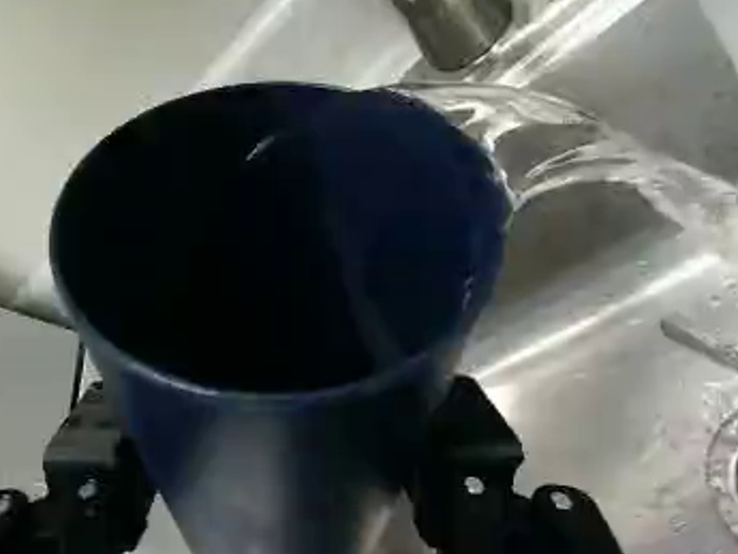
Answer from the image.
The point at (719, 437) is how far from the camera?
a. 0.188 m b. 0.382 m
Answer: b
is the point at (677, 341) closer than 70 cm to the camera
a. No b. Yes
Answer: b
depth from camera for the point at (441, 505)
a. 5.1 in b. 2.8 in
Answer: a
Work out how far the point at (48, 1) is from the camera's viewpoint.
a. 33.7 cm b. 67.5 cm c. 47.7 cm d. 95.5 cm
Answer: a
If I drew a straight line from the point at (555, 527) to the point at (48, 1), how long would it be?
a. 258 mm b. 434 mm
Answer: b
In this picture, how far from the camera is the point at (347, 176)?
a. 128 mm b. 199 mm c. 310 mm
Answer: a
